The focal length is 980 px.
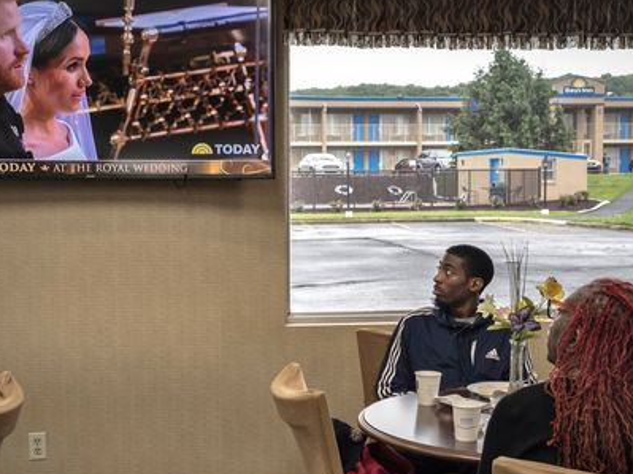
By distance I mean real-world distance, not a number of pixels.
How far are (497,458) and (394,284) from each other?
263 cm

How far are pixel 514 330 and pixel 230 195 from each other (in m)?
1.68

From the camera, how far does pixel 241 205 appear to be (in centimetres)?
428

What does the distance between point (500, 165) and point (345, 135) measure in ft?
2.48

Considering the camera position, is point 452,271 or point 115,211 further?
point 115,211

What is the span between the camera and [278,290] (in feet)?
14.1

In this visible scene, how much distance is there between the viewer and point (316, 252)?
4489mm

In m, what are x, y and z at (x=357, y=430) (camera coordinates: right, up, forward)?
(0.15, -0.69, 3.48)

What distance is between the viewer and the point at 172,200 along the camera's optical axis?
13.9 ft

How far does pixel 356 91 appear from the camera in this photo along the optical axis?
178 inches

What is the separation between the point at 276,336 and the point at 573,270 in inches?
57.5

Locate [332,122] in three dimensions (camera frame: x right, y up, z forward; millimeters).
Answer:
(72, 520, 4486)

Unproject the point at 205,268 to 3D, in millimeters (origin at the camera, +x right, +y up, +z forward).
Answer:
(-485, -139, 4269)

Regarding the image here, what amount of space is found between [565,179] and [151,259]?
78.2 inches

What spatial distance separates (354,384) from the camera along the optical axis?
437 cm

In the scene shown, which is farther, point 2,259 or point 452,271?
point 2,259

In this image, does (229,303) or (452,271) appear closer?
(452,271)

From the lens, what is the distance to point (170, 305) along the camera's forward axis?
426 cm

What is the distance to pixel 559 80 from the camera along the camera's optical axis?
461 centimetres

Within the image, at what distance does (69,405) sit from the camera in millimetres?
4234

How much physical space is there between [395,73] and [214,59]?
2.87 ft
